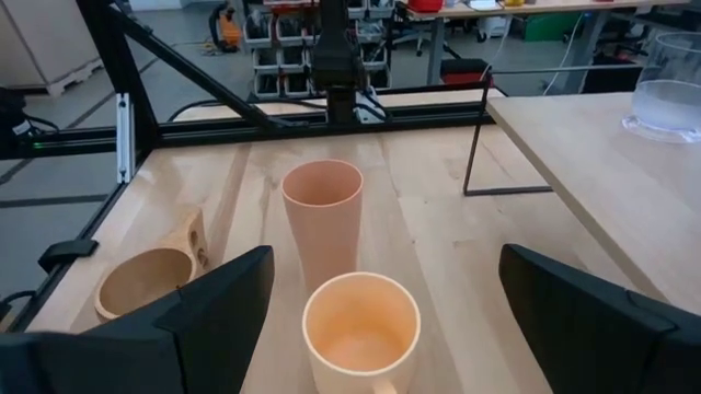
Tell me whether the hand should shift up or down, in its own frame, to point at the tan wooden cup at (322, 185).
Move the gripper down.
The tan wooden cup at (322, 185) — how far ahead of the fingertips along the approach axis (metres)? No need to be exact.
Approx. 0.25 metres.
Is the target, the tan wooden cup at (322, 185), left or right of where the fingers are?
That's left.
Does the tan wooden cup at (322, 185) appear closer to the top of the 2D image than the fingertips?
Yes.
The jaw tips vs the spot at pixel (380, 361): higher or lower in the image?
The jaw tips are higher in the image.
